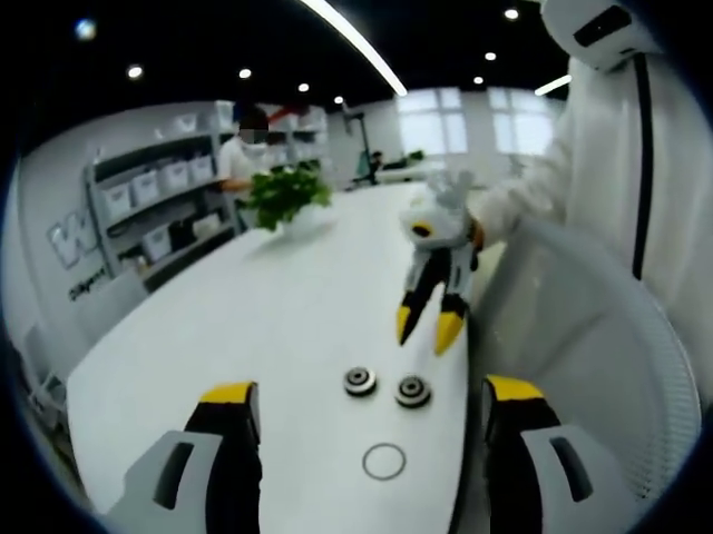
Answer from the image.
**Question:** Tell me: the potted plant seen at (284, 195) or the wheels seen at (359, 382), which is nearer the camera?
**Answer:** the wheels

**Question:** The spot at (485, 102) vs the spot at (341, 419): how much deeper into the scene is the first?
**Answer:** about 336.4 cm

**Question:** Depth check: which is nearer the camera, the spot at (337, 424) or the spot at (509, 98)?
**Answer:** the spot at (337, 424)

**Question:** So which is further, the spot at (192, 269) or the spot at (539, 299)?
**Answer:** the spot at (192, 269)

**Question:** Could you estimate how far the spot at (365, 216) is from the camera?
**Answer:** about 104.8 cm

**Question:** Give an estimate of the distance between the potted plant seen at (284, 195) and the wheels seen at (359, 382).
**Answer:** about 73.2 cm

